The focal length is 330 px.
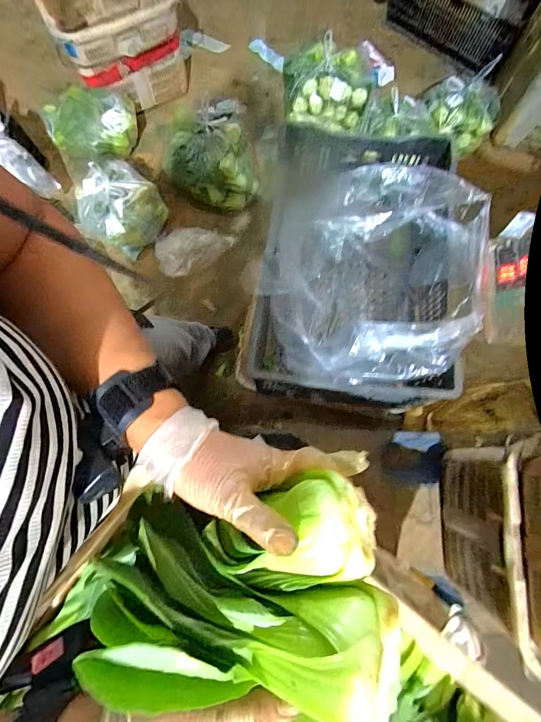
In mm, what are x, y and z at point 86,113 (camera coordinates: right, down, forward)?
(-731, -983, 1314)

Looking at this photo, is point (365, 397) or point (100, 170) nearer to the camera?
point (365, 397)

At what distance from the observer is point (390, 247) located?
2.845ft

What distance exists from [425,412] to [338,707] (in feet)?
3.771

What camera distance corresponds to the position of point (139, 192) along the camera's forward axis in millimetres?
1243

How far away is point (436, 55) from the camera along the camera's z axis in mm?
1561

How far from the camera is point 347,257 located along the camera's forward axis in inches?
35.49

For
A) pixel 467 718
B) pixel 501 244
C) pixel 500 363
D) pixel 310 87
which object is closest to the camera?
pixel 467 718

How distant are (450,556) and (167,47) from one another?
6.594 ft

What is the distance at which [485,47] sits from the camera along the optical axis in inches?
57.44

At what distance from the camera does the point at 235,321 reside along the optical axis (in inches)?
49.03

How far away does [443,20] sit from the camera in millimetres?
1497

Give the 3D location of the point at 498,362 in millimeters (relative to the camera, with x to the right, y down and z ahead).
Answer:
(763, 6, 1105)

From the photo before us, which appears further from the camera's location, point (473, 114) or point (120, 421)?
point (473, 114)

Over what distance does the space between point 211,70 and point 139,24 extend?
19.33 inches

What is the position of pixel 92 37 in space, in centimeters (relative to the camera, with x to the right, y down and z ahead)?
(-63.4, -114.7, 117.6)

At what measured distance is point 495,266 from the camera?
683 mm

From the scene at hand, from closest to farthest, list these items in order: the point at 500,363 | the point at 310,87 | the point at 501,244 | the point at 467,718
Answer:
the point at 467,718, the point at 501,244, the point at 500,363, the point at 310,87

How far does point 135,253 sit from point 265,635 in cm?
141.1

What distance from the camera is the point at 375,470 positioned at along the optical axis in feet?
3.620

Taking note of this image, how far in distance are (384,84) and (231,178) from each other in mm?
967

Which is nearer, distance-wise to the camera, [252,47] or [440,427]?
[440,427]

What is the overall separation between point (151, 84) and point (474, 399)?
5.768 ft
